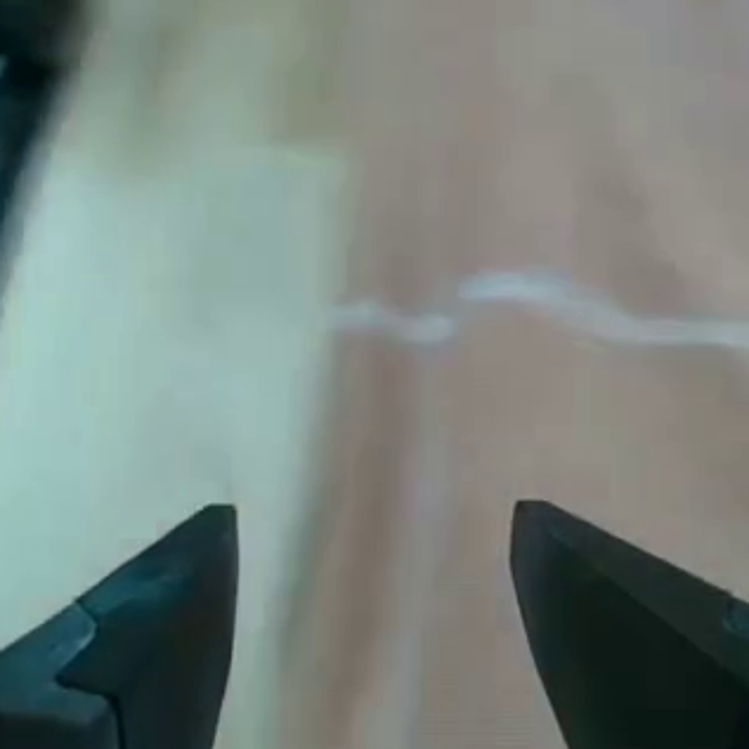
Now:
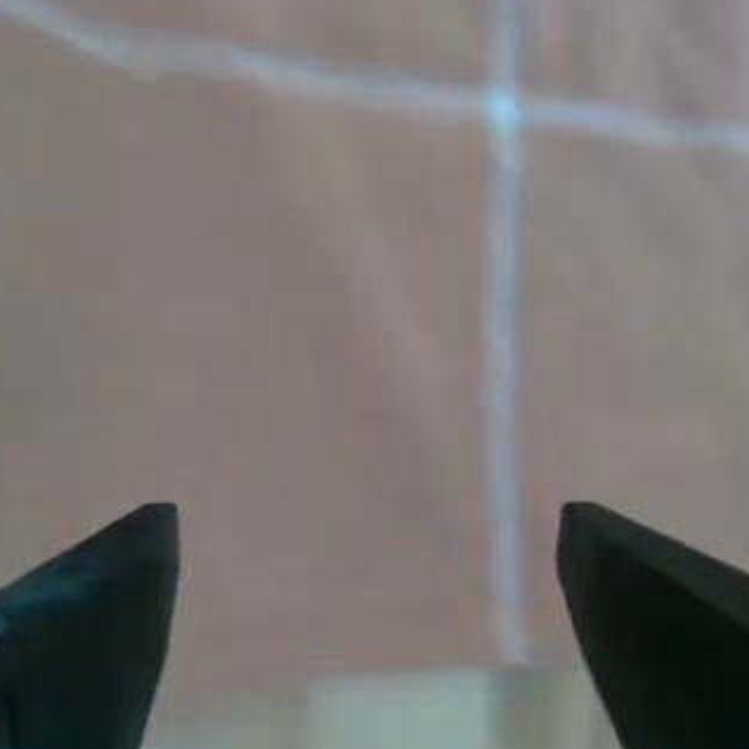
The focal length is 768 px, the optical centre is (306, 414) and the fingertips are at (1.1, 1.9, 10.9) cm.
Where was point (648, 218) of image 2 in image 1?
out of view
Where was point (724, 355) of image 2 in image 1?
out of view
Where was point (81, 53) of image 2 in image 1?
[589, 334]
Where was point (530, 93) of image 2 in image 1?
out of view
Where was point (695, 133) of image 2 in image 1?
out of view
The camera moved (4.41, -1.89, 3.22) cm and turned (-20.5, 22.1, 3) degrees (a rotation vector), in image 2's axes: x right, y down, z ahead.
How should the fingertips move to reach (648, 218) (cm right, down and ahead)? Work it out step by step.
Match in image 1: out of view, so can't triangulate
Depth ≈ 22.3 cm
Right of the camera = (x - centre x) × depth / focal length = (648 - 306) × 22.3 / 768 = 9.9 cm
Down from the camera = (y - centre y) × depth / focal length = (218 - 414) × 22.3 / 768 = -5.7 cm
From the fingertips = (right, down, depth) - fingertips = (9.9, -5.7, 22.3) - (1.1, 1.9, 10.9) = (8.8, -7.6, 11.4) cm
Would closing now pinch that exact spot? no
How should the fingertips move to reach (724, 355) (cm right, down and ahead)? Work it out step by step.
Match in image 1: out of view, so can't triangulate
Depth ≈ 23.5 cm
Right of the camera = (x - centre x) × depth / focal length = (724 - 306) × 23.5 / 768 = 12.8 cm
Down from the camera = (y - centre y) × depth / focal length = (355 - 414) × 23.5 / 768 = -1.8 cm
From the fingertips = (right, down, depth) - fingertips = (12.8, -1.8, 23.5) - (1.1, 1.9, 10.9) = (11.7, -3.7, 12.6) cm
Would closing now pinch that exact spot? no
